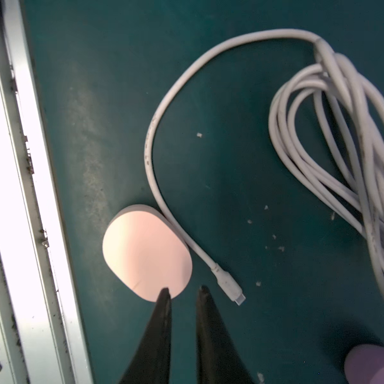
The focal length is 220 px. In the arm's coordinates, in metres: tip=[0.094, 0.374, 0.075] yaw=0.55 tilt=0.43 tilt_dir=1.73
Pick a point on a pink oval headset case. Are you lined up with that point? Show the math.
Pink oval headset case: at (146, 252)
Going straight down, the gripper lands at: (177, 264)
Error right in the image: about -0.019 m
Error up in the image: about 0.009 m
Image right, in the arm's axes = (cos(yaw), sin(yaw)) = (cos(0.55), sin(0.55)) = (0.853, 0.523)
Image up, in the arm's axes = (-sin(yaw), cos(yaw)) = (-0.523, 0.853)
Move = error right * image right + error up * image up = -0.019 * (0.853, 0.523) + 0.009 * (-0.523, 0.853) = (-0.021, -0.002) m
Goal = tip + move = (0.094, 0.374) + (-0.021, -0.002) = (0.073, 0.372) m
Distance to move = sqrt((-0.021)^2 + (-0.002)^2) = 0.021 m
Lined up (within 0.02 m)? 0.021 >= 0.02, so no
